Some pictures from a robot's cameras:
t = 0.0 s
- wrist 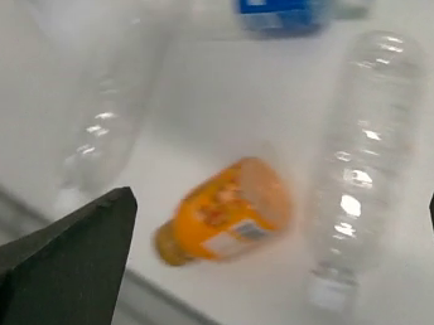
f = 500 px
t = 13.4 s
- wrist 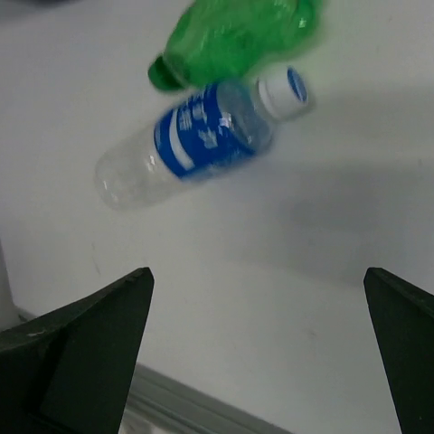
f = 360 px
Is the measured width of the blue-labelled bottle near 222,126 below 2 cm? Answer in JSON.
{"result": false}
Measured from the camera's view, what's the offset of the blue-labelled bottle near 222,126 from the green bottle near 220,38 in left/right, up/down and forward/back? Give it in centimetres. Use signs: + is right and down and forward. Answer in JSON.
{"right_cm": 0.3, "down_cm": 6.5, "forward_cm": -0.7}
